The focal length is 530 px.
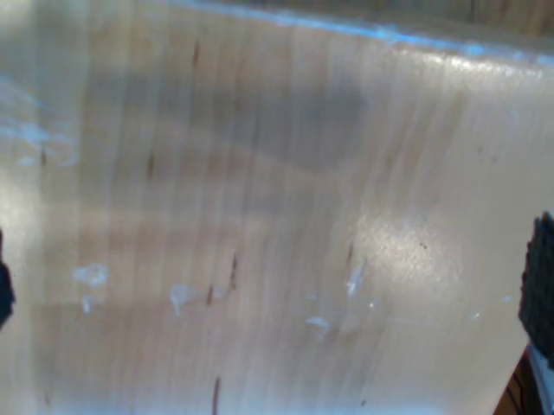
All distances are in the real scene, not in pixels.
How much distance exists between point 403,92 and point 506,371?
0.09 m

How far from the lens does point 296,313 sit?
0.13 metres

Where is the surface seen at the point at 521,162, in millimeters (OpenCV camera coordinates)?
(53, -10, 119)

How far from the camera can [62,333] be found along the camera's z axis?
0.12 metres

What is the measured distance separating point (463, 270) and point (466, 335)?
2.1cm

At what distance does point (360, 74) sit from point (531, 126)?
0.135 ft

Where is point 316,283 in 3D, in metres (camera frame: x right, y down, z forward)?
(0.008, 0.018, 0.124)

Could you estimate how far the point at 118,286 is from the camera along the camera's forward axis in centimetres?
11.6

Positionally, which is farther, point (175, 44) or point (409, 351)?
point (409, 351)

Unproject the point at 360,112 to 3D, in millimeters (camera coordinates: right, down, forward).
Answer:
(16, -19, 107)

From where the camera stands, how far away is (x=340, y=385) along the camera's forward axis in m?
0.14

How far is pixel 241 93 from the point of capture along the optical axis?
10.1 cm

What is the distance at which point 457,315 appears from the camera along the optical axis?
135 mm

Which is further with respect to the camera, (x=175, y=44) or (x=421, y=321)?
(x=421, y=321)

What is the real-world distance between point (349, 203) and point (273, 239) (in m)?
0.02

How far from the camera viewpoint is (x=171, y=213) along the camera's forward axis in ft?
0.36

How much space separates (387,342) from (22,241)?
0.291 feet

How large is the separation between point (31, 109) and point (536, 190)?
109 millimetres

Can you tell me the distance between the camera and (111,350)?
123 mm

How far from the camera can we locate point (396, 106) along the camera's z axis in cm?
10.8
